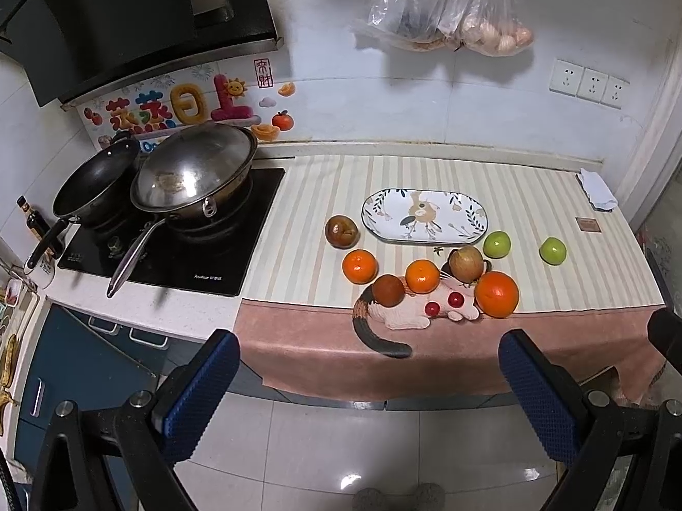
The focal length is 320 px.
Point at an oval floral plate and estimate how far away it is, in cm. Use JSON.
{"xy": [398, 216], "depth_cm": 70.5}
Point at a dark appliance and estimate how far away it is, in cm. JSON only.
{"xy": [180, 6], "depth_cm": 36.1}
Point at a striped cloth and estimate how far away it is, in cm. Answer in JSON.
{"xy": [535, 204], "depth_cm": 73.8}
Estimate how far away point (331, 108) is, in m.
0.775
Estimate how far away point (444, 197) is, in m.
0.725
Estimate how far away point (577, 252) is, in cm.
63.1
